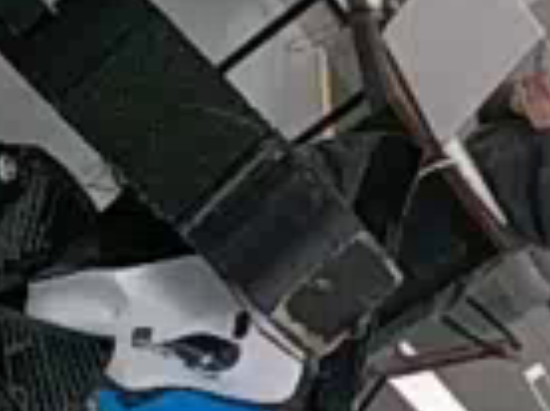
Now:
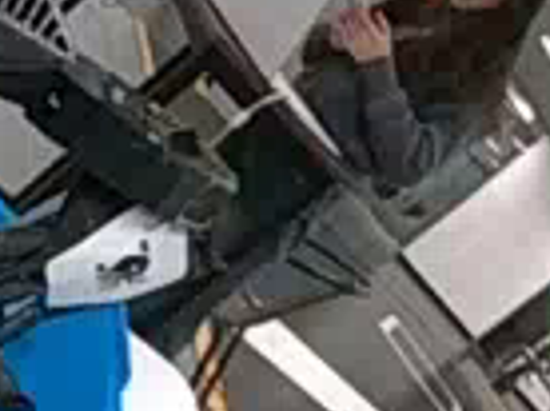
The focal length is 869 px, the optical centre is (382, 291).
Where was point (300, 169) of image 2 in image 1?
[462, 237]
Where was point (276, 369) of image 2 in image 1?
out of view
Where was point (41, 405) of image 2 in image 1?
out of view
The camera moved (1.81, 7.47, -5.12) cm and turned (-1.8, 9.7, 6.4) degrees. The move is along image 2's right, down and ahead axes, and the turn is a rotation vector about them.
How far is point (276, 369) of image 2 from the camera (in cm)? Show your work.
Match in image 1: out of view, so can't triangulate
Depth ≈ 389.4 cm
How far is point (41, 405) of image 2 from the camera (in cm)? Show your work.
Match in image 1: out of view, so can't triangulate
Depth ≈ 57.9 cm
